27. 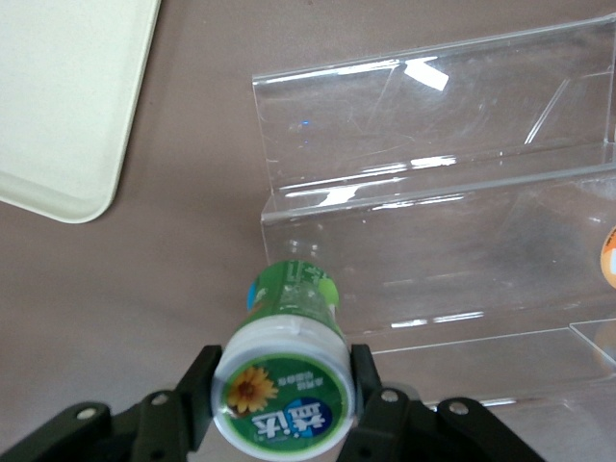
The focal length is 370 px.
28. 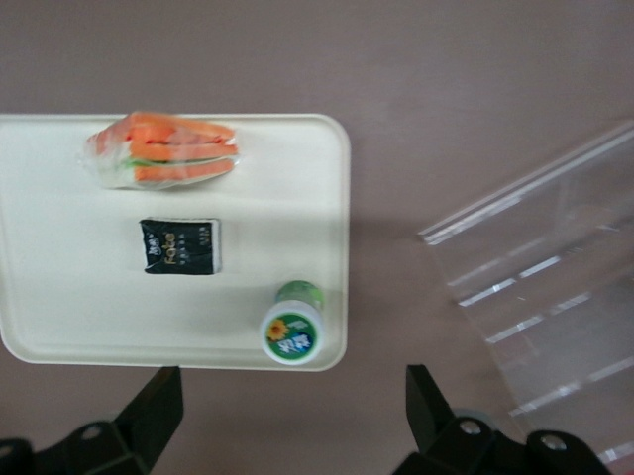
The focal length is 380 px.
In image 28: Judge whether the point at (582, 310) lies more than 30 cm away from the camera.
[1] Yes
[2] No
[1] Yes
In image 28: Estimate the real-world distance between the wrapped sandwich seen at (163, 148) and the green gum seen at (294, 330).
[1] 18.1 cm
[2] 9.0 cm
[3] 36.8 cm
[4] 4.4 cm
[1] 18.1 cm
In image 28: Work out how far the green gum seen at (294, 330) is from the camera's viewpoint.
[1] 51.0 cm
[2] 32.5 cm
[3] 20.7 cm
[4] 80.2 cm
[2] 32.5 cm
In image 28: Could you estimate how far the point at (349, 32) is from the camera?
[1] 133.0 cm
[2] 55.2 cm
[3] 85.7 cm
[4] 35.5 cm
[4] 35.5 cm
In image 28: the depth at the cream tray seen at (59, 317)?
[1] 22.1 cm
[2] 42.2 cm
[2] 42.2 cm
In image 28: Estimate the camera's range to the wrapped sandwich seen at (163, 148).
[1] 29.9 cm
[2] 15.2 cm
[1] 29.9 cm
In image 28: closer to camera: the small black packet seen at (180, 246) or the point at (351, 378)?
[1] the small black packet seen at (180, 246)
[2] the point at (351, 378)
[1] the small black packet seen at (180, 246)
